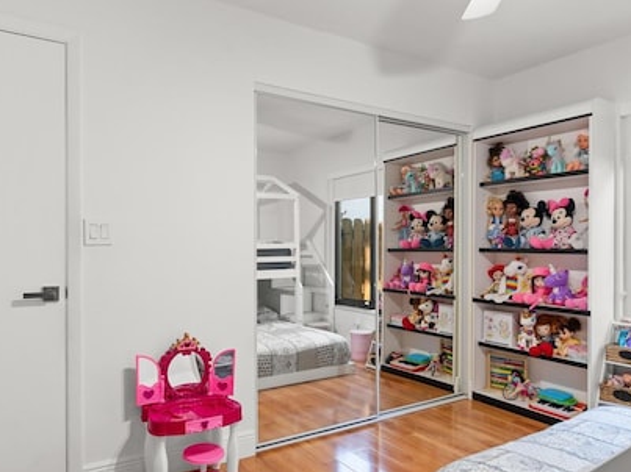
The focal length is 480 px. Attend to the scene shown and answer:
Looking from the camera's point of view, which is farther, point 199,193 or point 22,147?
point 199,193

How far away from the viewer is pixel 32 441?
2.08m

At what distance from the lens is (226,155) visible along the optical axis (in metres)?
2.66

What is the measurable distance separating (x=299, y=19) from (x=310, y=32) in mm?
141

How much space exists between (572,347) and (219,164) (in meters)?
2.60

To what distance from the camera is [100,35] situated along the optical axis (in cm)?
226

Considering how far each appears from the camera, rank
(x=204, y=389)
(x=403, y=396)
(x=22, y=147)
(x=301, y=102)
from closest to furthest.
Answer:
(x=22, y=147) < (x=204, y=389) < (x=301, y=102) < (x=403, y=396)

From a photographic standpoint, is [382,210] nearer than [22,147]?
No

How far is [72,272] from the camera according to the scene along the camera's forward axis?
7.10ft

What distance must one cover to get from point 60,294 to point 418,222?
269 centimetres

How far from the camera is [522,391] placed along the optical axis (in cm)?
358

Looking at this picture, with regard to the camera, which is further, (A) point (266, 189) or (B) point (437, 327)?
(B) point (437, 327)

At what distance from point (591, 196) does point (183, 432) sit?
2.81m

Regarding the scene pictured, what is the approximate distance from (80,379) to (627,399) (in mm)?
3130

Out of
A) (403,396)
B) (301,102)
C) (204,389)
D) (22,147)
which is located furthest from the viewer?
(403,396)

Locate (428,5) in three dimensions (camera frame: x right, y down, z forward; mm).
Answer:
(632, -1315, 2764)

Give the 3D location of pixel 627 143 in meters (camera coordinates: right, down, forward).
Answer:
(2.01, -0.61, 3.28)

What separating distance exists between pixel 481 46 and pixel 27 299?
10.5 ft

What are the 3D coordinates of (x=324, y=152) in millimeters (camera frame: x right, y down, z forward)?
(53, -553, 3158)

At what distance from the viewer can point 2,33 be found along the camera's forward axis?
2007mm

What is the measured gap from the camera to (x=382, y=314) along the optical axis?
3.50m

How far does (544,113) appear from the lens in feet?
11.1

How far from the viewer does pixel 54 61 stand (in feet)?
7.00
